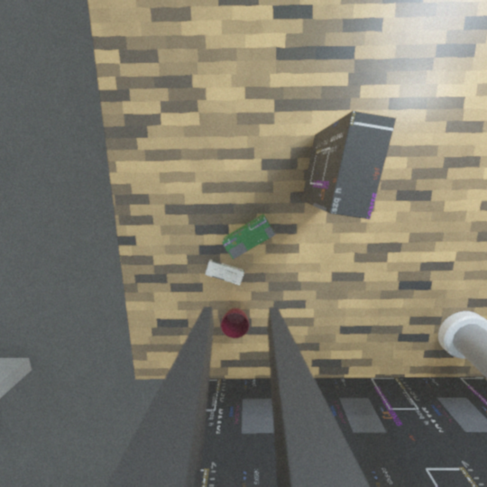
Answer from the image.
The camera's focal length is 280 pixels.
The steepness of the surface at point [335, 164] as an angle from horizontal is 90°.
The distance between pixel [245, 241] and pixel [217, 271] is 9 cm.
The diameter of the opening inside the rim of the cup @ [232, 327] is 5 cm.
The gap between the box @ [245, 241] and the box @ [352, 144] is 7 cm.
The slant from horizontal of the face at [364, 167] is 0°.
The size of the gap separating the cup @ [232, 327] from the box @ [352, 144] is 22 cm.
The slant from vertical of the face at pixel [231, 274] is 89°.
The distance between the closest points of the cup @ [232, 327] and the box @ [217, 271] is 4 cm.
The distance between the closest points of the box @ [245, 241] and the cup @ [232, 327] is 10 cm.
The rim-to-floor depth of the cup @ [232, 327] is 3 cm.
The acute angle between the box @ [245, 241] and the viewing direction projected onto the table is 54°.
